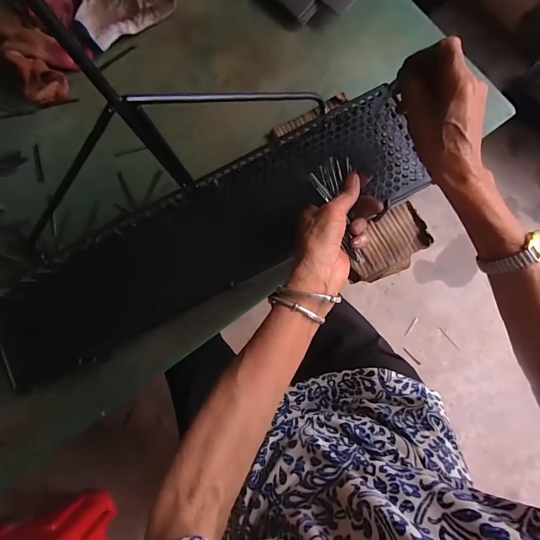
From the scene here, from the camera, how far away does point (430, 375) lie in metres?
1.048

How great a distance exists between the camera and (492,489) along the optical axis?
0.969 meters

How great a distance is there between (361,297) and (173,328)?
2.516 ft

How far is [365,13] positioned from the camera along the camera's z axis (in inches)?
21.01

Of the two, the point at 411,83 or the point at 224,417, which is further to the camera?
the point at 411,83

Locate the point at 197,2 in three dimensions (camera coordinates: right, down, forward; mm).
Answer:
(-116, -431, 551)

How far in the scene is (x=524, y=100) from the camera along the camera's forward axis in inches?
42.54

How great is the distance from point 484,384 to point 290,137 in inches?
38.34

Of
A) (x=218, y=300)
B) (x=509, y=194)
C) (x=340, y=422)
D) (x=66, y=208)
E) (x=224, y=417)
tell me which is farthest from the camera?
(x=509, y=194)

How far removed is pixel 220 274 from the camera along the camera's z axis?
0.455 meters

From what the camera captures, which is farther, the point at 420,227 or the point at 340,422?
the point at 420,227

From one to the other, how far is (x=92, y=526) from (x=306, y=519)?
0.930 metres

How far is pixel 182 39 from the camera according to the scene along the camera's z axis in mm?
549

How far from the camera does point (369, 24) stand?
532 mm

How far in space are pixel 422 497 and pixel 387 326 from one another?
857mm

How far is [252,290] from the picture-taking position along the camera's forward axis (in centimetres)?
45.9

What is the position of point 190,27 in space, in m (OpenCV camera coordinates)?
(-0.128, -0.391, 0.549)

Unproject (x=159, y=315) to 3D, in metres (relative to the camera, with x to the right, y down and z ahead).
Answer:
(-0.153, 0.064, 0.471)

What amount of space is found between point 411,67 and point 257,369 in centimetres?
33.1

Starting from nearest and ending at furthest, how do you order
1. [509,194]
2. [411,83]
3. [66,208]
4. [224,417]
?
[224,417], [411,83], [66,208], [509,194]

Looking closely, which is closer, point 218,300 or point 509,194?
point 218,300

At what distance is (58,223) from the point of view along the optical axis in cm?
51.2

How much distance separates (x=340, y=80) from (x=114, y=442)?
111.6 centimetres
